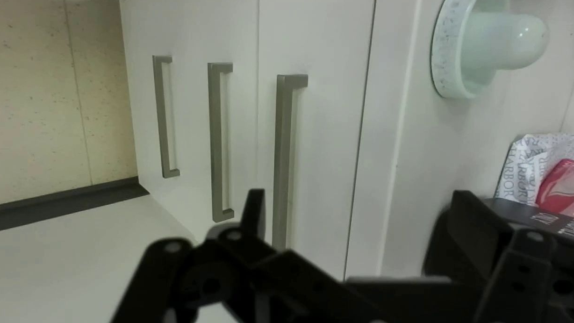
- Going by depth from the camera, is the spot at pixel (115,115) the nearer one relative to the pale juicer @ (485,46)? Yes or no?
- No
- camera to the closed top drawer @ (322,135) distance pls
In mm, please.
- 354 millimeters
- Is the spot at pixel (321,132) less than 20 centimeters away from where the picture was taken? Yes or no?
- No
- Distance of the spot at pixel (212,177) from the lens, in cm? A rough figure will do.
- 52 centimeters
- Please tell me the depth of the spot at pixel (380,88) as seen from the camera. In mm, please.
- 287 millimeters
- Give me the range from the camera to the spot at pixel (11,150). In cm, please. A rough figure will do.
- 90 centimeters
